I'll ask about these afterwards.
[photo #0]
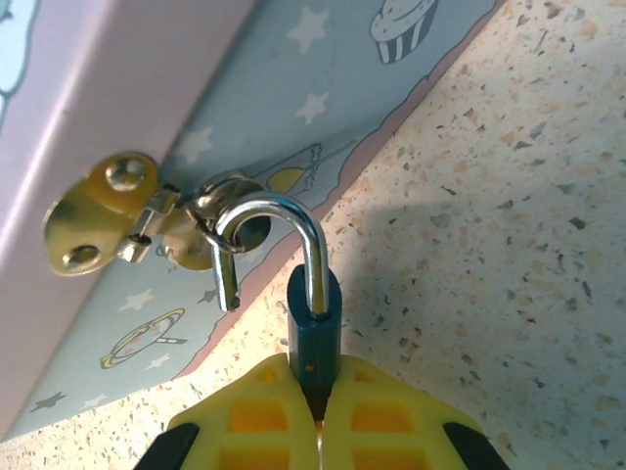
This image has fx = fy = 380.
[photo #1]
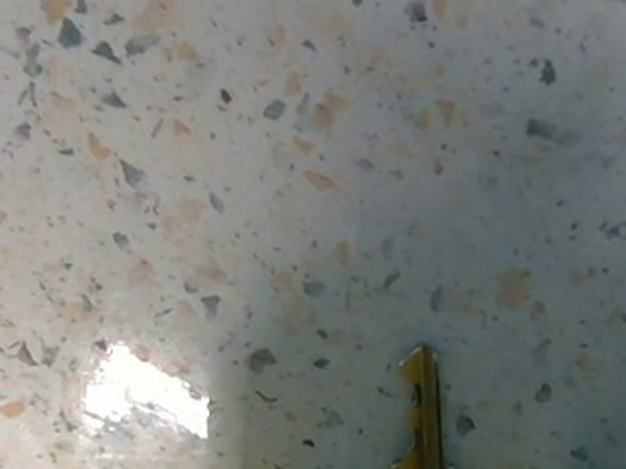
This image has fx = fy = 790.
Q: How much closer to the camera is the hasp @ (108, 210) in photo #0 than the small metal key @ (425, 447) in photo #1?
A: 3.1 centimeters
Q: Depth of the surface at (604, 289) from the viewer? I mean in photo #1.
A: roughly 8.2 centimeters
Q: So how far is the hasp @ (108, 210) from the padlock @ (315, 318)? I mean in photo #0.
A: roughly 4.1 centimeters
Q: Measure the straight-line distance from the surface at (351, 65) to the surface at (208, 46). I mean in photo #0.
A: roughly 2.9 centimeters
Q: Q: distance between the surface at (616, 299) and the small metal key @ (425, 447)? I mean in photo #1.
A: roughly 2.7 centimeters
